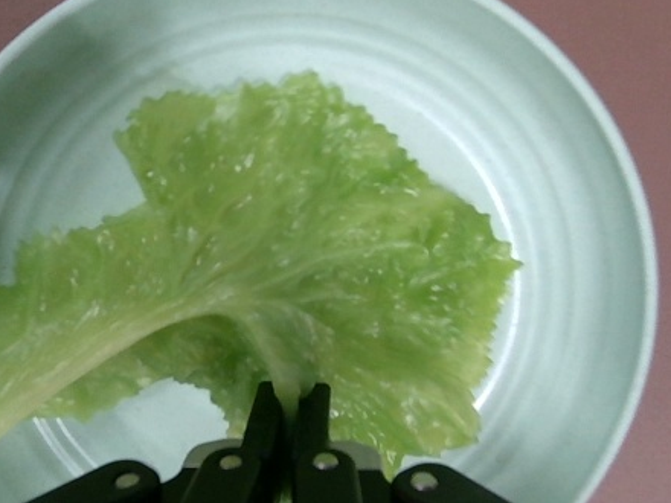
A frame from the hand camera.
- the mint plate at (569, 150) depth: 15.9 cm
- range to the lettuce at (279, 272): 15.6 cm
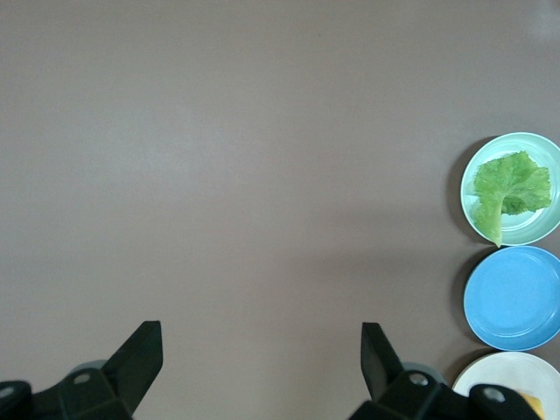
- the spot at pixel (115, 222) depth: 61.8 cm
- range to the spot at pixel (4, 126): 60.0 cm
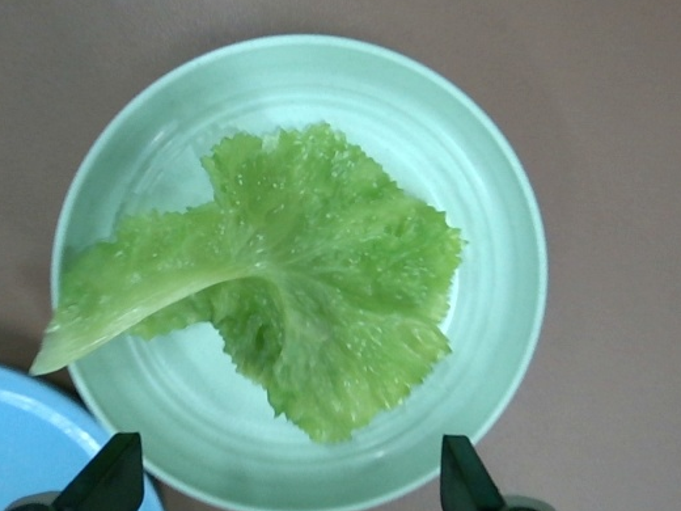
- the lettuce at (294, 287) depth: 20.0 cm
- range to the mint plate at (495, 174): 20.9 cm
